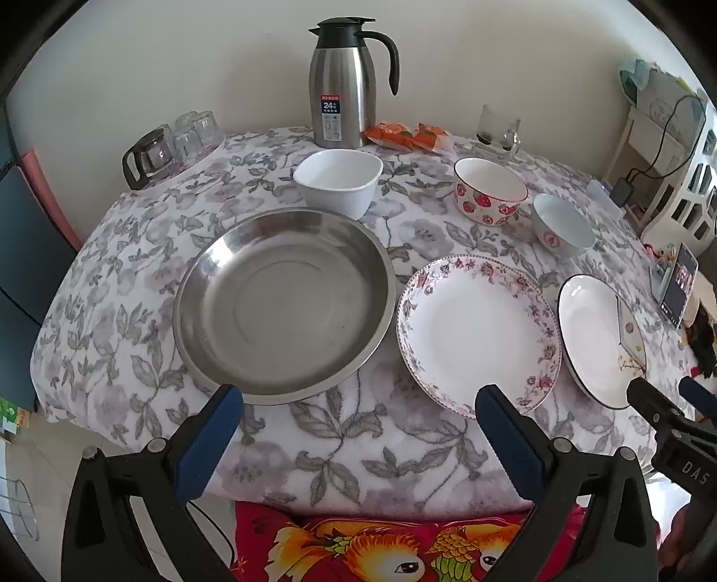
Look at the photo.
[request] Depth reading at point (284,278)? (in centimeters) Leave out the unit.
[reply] 30.2
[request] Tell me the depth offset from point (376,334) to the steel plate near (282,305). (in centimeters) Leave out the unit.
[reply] 5.4
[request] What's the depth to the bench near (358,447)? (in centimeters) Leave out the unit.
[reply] 21.0
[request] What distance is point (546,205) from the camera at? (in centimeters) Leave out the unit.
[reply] 32.7
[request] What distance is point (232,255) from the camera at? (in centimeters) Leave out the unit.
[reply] 31.1
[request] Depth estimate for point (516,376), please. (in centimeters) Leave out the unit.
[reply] 23.4
